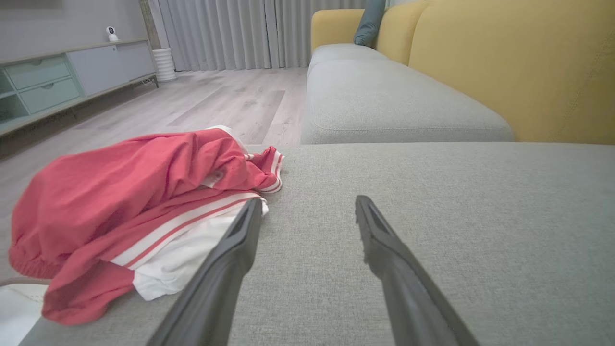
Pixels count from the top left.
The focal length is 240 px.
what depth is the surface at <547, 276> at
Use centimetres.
roughly 19.1 centimetres
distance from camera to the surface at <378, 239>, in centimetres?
roughly 7.9 centimetres
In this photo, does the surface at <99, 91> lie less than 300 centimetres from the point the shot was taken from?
yes
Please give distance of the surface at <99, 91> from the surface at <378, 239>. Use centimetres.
roughly 260.1 centimetres
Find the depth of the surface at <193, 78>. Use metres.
roughly 3.023 metres
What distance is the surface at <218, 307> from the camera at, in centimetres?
roughly 6.4 centimetres
